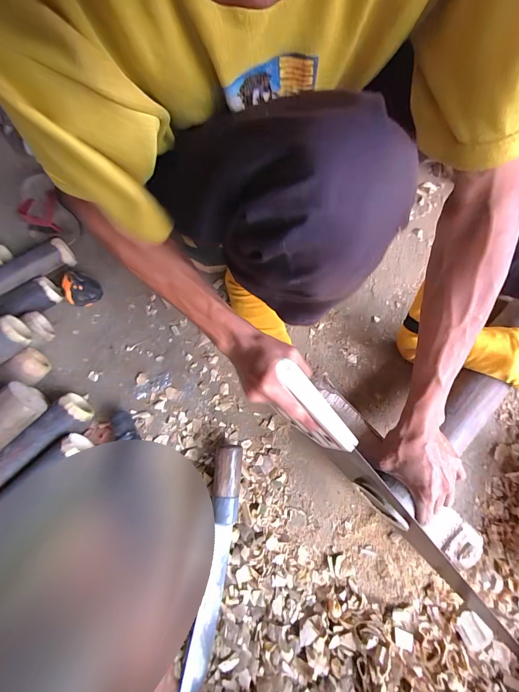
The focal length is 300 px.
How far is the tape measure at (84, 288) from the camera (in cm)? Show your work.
Endpoints: (60, 287), (101, 287)
True span ≈ 7.9 cm
Span in pixels = 101 - 60 = 41 px
Depth = focal length * true span / span in pixels = 300 * 7.9 / 41 = 57.8 cm
